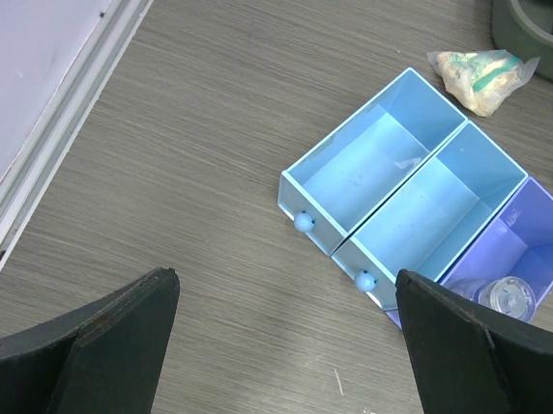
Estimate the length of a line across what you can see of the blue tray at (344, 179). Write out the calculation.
Real size ≈ 18.2 cm
Edges: (295, 224), (434, 89)
Apparent size = √((434 − 295)² + (224 − 89)²) = 194 px
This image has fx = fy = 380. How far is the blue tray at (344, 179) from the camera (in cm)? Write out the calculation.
Depth = focal length × real size ÷ apparent size = 380 × 18.2 ÷ 194 = 35.6 cm
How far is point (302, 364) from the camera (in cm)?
34.2
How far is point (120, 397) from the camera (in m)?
0.100
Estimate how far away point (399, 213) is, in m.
0.387
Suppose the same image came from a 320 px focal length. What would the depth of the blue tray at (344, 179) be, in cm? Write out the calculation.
Depth = focal length × real size ÷ apparent size = 320 × 18.2 ÷ 194 = 30.0 cm
